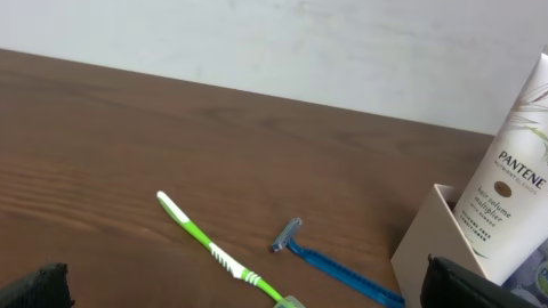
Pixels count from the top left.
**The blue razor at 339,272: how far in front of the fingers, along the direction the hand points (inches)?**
6.6 inches

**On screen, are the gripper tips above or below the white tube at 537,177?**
below

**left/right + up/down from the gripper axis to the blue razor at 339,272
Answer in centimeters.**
right 8.6 centimeters / down 16.3 centimeters

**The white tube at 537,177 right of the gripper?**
yes

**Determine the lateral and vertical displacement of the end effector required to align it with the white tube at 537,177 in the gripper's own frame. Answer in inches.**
right 7.3 inches / down 1.7 inches

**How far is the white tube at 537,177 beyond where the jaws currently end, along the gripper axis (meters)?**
0.126 meters

